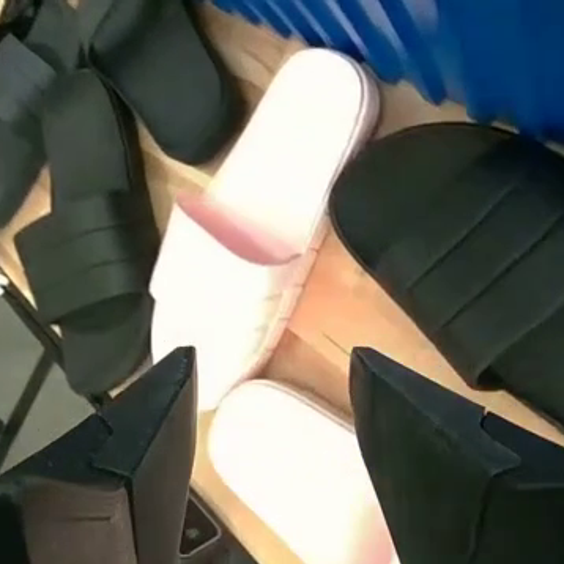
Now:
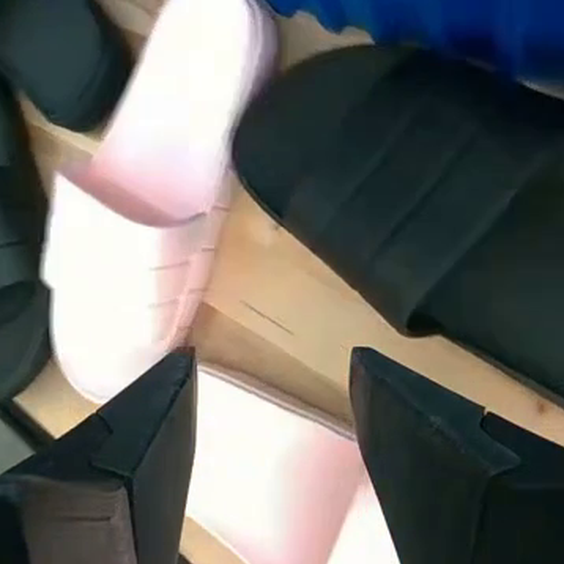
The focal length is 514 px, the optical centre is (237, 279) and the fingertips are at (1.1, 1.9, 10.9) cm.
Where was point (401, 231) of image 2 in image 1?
[483, 296]
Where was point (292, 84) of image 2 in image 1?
[392, 147]
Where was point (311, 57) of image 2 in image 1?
[412, 126]
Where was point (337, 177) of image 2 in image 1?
[429, 240]
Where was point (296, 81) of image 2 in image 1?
[396, 145]
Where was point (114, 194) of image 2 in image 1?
[221, 228]
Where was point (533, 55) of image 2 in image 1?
out of view
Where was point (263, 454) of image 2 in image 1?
[326, 467]
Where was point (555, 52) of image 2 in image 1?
out of view
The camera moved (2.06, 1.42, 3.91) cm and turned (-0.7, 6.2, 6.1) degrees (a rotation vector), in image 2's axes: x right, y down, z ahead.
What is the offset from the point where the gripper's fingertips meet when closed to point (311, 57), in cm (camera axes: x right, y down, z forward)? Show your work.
In image 1: (412, 126)
Lens distortion: small
With the camera's turn undone = (412, 126) rotated by (0.7, -6.2, -6.1) degrees = (336, 109)
Parallax in y = 109 - 57 = 52 px
Pixels from centre = 109 - 279 = -170 px
Depth = (focal length * move down - pixels from centre * move ahead) / parallax = (514 * 1.42 - (-170) * 3.91) / 52 = (729.88 - (-664.7)) / 52 = 1394.58 / 52 = 26.8 cm
Right of the camera = (x - centre x) * depth / focal length = (311 - 237) * 26.8 / 514 = 3.9 cm
Down from the camera = (y - centre y) * depth / focal length = (57 - 279) * 26.8 / 514 = -11.6 cm
From the fingertips = (right, down, depth) - fingertips = (3.9, -11.6, 26.8) - (1.1, 1.9, 10.9) = (2.8, -13.5, 15.9) cm
Between the fingers? no
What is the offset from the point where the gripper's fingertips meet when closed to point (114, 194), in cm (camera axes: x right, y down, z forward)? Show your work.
In image 1: (221, 228)
Lens distortion: small
With the camera's turn undone = (221, 228) rotated by (0.7, -6.2, -6.1) degrees = (159, 226)
Parallax in x = 159 - 114 = 45 px
Pixels from centre = 159 - 237 = -78 px
Depth = (focal length * move right - pixels from centre * move ahead) / parallax = (514 * 2.06 - (-78) * 3.91) / 45 = (1058.84 - (-304.98)) / 45 = 1363.82 / 45 = 30.3 cm
Right of the camera = (x - centre x) * depth / focal length = (114 - 237) * 30.3 / 514 = -7.3 cm
Down from the camera = (y - centre y) * depth / focal length = (194 - 279) * 30.3 / 514 = -5.0 cm
From the fingertips = (right, down, depth) - fingertips = (-7.3, -5.0, 30.3) - (1.1, 1.9, 10.9) = (-8.4, -6.9, 19.4) cm
Between the fingers? no
